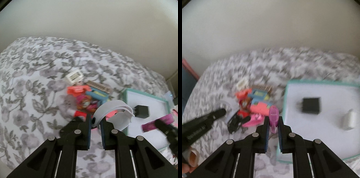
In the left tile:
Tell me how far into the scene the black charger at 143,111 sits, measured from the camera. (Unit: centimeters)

24 centimeters

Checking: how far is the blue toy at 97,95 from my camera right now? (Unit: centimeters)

25 centimeters

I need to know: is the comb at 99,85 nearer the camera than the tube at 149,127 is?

Nope

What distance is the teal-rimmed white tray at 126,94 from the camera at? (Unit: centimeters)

26 centimeters

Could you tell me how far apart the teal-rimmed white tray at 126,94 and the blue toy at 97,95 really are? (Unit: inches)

4 inches

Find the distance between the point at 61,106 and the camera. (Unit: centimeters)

24 centimeters

